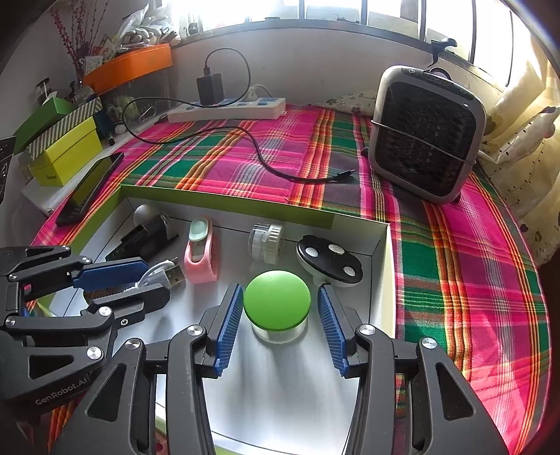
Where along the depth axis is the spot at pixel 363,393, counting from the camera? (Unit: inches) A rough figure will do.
2 in.
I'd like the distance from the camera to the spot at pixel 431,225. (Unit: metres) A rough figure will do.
0.17 m.
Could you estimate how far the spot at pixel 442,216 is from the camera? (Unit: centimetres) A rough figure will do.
18 cm.
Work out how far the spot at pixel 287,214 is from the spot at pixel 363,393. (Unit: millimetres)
112 mm.
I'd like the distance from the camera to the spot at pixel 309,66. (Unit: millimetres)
370 mm.
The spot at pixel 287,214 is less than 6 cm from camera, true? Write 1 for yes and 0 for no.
0
